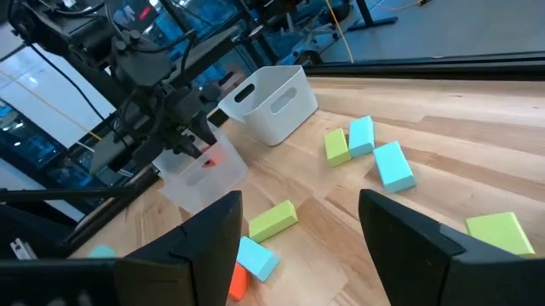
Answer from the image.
Operator: how far between the white bin at pixel (268,100) and the spot at (444,270)
Robot: Around 0.414 meters.
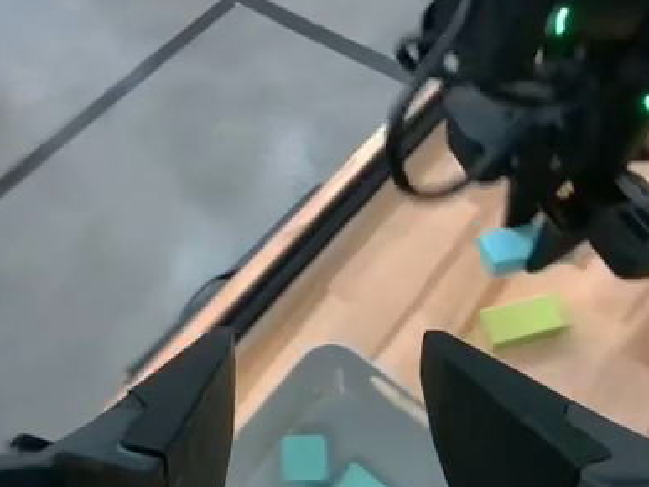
Operator: how far between the flat yellow-green rectangular block at pixel (525,319) and the small cyan-blue block at pixel (505,251)
Robot: Around 0.081 meters.
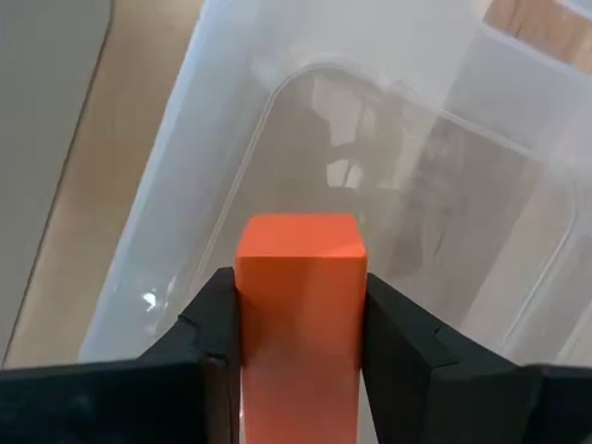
Operator: how far between the red-orange block at pixel (299,290) and the spot at (15,276)
Robot: Around 0.119 meters.
